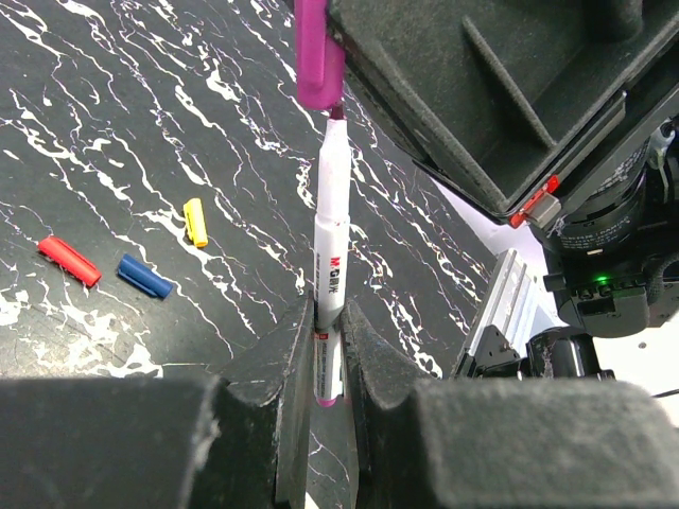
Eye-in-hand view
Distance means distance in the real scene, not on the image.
Straight-line distance, the spot at pixel x=260, y=478 to the spot at pixel x=379, y=171: 529mm.
Of the spot at pixel x=177, y=199 and the spot at pixel x=379, y=171, the more distant from the viewpoint is the spot at pixel x=379, y=171.
The spot at pixel x=260, y=478 appears at a camera distance of 61mm.
The camera sees the spot at pixel x=622, y=117 at a depth of 127mm.
The spot at pixel x=469, y=476 and the spot at pixel x=581, y=155 differ in depth, and the closer of them is the spot at pixel x=469, y=476.
In this image, the depth of the spot at pixel x=98, y=142 is roughly 336mm.
The vector from the spot at pixel x=622, y=117 to the spot at pixel x=469, y=476 has a length of 139mm.
